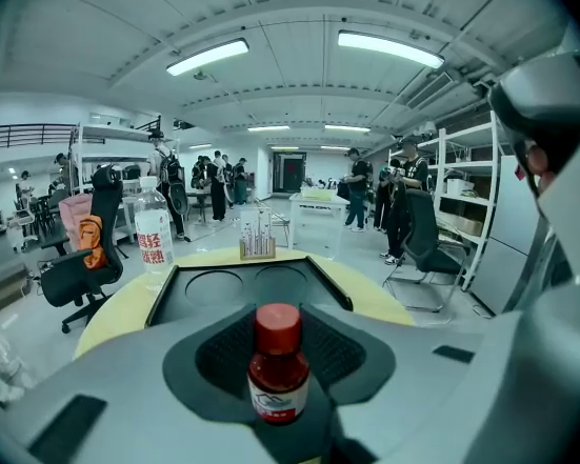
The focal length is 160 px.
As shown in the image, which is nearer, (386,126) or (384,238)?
(384,238)

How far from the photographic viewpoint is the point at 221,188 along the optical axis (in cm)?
328.8

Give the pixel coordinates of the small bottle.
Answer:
(279, 375)

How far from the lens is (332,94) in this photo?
248.2cm

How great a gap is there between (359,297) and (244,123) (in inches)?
224.89

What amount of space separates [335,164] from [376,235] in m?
2.790

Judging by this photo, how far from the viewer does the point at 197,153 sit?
4.661 meters

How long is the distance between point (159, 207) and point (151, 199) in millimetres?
23

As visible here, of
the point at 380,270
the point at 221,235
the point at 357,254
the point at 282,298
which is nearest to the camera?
the point at 282,298

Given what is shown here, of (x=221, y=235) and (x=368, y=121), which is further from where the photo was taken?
(x=368, y=121)

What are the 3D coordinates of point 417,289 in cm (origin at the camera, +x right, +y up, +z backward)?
(138.7, -63.1, -143.5)

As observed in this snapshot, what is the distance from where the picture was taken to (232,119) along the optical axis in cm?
396.8

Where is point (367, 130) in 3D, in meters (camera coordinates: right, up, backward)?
(2.151, 2.720, -3.656)

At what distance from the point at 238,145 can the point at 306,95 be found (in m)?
2.874

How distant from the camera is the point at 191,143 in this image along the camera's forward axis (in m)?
4.536

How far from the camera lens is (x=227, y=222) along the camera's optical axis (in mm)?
3437

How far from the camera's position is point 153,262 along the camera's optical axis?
0.781ft

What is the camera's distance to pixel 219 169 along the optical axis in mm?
3190
